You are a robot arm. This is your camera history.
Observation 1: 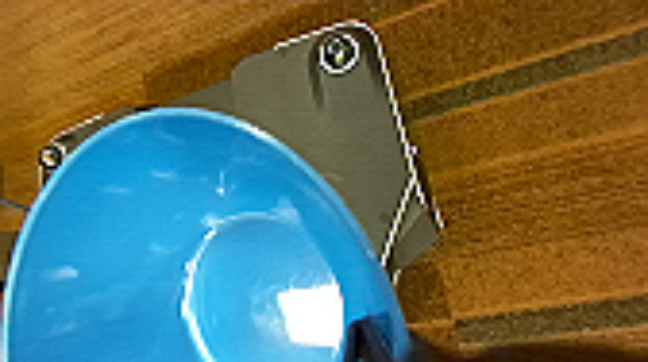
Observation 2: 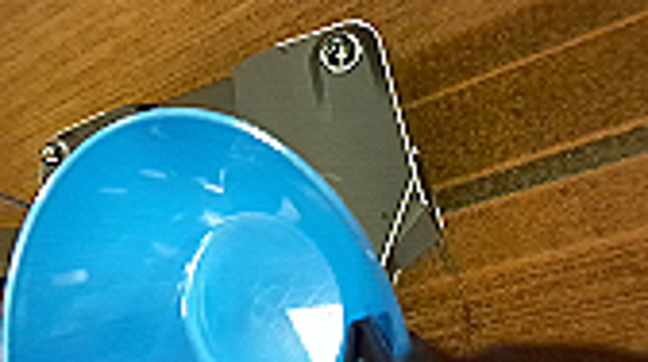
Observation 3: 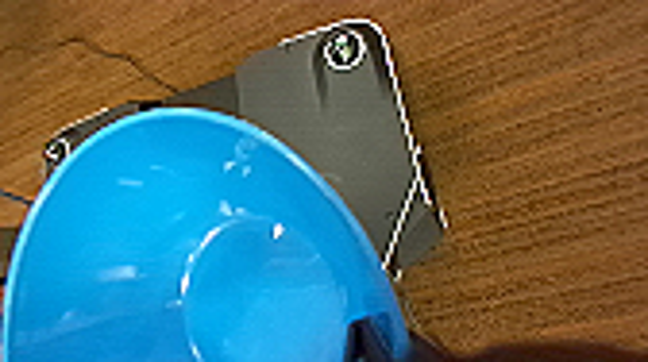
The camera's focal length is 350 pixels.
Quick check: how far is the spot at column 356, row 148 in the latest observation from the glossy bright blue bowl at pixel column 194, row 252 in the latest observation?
0.297 metres
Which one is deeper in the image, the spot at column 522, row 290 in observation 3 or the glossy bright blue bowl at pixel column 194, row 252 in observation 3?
the spot at column 522, row 290 in observation 3
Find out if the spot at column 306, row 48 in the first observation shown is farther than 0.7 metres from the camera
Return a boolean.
false
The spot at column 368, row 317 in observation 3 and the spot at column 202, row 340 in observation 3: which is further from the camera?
the spot at column 202, row 340 in observation 3
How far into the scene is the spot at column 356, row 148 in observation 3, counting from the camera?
0.455 metres
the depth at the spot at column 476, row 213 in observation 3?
0.584 metres
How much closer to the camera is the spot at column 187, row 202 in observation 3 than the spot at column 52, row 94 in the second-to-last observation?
0.856 metres
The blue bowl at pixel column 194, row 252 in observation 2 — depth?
0.188 metres
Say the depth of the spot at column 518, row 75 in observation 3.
0.609 metres
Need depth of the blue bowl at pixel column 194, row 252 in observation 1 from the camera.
0.189 metres
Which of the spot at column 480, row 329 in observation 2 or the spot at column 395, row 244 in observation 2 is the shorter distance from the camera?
the spot at column 395, row 244 in observation 2
